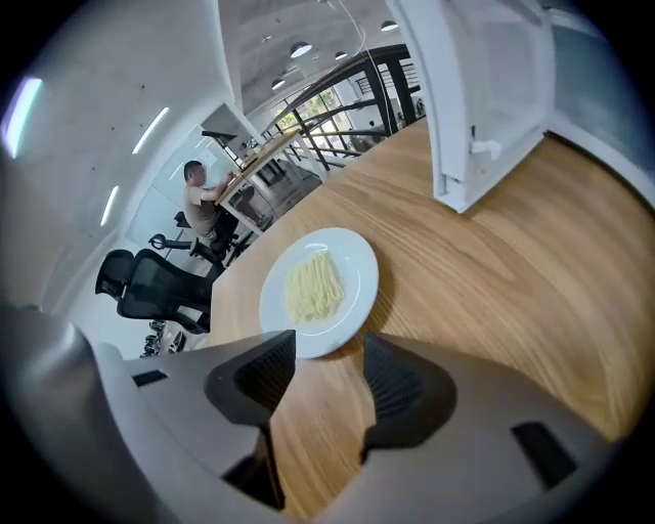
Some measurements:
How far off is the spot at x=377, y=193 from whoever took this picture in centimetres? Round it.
About 21 centimetres.
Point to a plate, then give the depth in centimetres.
x=344, y=261, 17 centimetres
